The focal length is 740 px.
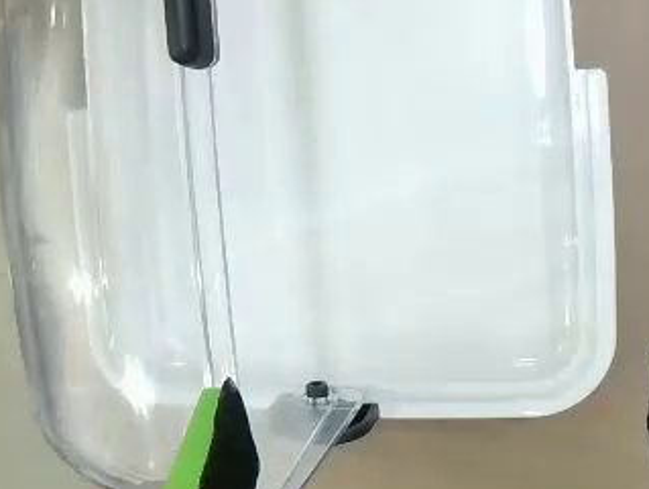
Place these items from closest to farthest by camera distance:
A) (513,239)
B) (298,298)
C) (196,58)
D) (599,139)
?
(196,58) → (599,139) → (513,239) → (298,298)

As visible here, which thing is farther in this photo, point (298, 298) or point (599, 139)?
point (298, 298)

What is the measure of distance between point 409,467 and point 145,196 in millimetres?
225

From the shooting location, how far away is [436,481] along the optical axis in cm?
42.7

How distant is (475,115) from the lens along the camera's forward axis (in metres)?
0.377

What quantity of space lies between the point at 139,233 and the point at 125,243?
0.47 inches

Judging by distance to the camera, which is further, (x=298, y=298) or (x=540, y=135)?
(x=298, y=298)

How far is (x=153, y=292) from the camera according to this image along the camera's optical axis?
440 millimetres

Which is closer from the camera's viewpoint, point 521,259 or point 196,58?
point 196,58

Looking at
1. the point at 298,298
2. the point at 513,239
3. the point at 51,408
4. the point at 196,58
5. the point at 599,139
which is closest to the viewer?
the point at 196,58

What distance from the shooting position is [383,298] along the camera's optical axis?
0.407 metres

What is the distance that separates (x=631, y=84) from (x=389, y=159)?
13.6 cm

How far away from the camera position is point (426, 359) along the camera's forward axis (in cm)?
40.7

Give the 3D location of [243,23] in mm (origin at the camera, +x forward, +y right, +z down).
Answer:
(397, -47, -122)

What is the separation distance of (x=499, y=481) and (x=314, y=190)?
20.3 centimetres

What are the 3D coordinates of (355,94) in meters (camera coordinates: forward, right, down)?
(0.390, 0.016, -0.080)

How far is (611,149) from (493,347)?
12.6cm

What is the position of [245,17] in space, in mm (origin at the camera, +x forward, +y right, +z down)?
(397, -45, -125)

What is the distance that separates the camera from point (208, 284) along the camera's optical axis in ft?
1.414

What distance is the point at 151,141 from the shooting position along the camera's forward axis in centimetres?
42.4

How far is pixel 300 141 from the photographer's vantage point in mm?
402

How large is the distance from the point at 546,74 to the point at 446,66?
0.053 metres

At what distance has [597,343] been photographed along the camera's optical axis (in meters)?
0.361
